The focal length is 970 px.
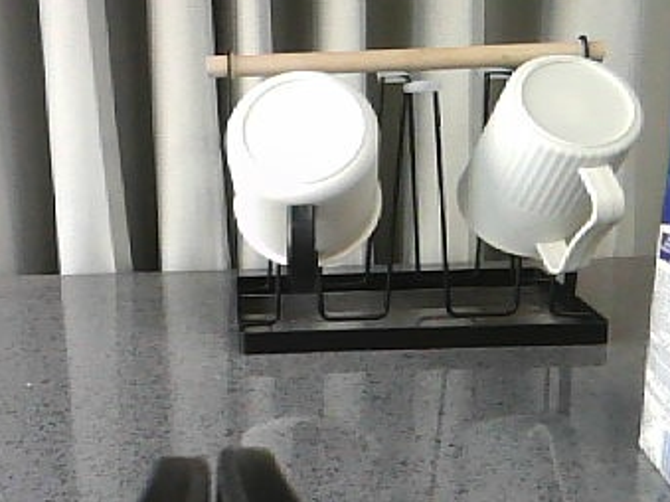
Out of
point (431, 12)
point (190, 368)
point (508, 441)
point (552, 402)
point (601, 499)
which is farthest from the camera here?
point (431, 12)

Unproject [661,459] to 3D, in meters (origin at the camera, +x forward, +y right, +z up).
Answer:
(0.440, 0.141, -0.091)

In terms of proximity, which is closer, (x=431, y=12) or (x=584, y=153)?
(x=584, y=153)

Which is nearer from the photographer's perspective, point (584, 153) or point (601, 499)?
point (601, 499)

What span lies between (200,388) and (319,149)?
149 millimetres

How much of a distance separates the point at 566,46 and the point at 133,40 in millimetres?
335

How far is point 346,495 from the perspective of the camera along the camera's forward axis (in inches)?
16.55

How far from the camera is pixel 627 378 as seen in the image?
548mm

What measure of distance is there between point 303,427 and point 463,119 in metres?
0.33

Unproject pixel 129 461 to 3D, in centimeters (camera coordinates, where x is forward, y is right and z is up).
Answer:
(44.9, -9.7, -10.0)

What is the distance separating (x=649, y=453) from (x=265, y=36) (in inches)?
16.55

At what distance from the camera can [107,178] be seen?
0.76 metres

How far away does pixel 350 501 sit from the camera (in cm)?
41.7

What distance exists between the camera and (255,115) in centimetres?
54.8

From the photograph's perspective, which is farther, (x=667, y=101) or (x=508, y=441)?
(x=667, y=101)

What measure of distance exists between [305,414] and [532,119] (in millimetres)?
201

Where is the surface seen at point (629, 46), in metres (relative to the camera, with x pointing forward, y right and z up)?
(0.756, 0.217, 0.152)

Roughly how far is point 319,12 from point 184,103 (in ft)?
0.40

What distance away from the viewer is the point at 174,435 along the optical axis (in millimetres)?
478

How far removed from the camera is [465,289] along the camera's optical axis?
27.83 inches

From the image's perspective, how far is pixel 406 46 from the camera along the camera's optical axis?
29.96 inches

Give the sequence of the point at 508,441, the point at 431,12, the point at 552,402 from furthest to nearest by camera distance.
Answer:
the point at 431,12, the point at 552,402, the point at 508,441

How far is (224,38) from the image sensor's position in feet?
2.46
